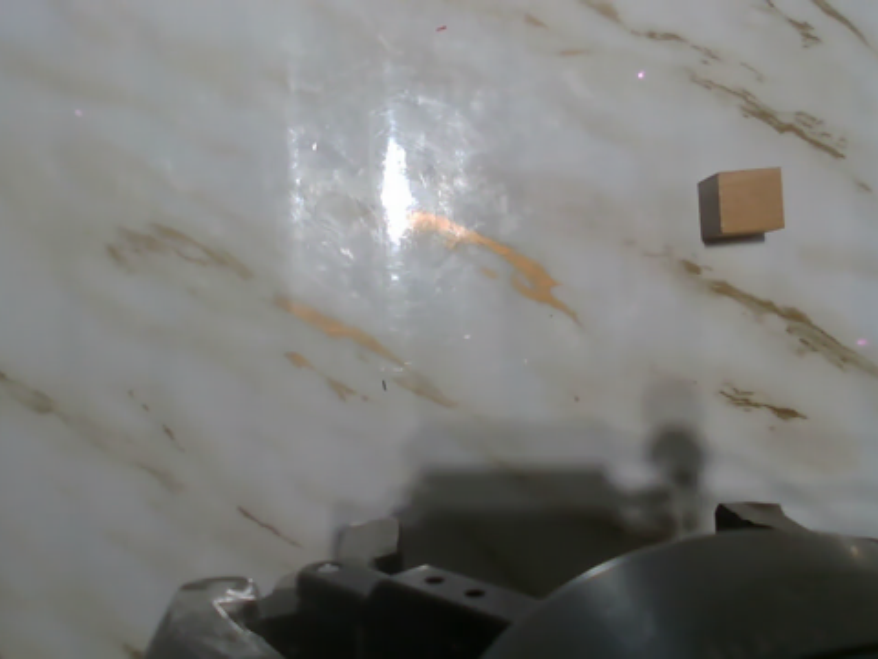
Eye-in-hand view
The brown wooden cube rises 3.0 cm from the floor.
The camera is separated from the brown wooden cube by 39.6 cm.
